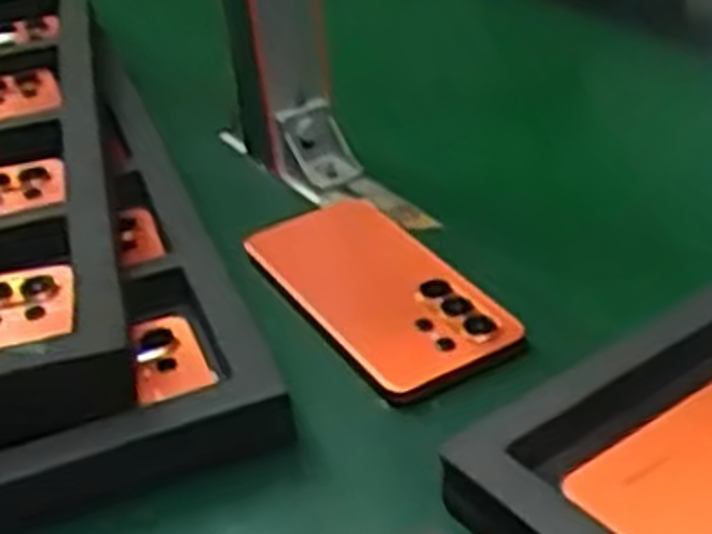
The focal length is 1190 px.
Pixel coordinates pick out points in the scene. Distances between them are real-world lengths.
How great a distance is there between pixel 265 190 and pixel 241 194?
0.017 metres

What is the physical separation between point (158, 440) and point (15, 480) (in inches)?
2.36

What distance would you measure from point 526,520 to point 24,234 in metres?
0.294

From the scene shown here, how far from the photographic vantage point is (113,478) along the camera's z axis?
0.505 metres

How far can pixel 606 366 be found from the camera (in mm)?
507

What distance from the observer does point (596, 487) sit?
1.524 feet

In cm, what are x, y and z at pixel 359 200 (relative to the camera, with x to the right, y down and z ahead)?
(0.2, -3.9, 70.6)

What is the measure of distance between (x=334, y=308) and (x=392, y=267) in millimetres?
45

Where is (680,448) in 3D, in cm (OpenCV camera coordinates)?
(13.3, 7.4, 48.2)

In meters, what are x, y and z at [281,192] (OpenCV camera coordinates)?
(-0.044, -0.044, 0.723)

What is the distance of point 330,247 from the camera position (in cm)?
65.2

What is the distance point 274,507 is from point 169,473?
47mm

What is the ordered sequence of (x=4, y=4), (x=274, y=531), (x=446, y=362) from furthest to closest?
(x=4, y=4), (x=446, y=362), (x=274, y=531)

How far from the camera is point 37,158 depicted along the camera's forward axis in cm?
66.7

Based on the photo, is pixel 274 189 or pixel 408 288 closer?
pixel 408 288

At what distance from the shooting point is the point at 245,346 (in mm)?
576

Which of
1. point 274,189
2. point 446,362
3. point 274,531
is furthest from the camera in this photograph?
point 274,189

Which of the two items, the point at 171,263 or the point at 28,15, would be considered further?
the point at 28,15

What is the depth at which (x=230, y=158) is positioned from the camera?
2.506 ft

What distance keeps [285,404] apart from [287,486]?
0.036m

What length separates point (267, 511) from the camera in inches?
20.12

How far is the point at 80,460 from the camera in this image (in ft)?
1.649

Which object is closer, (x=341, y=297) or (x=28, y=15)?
(x=341, y=297)
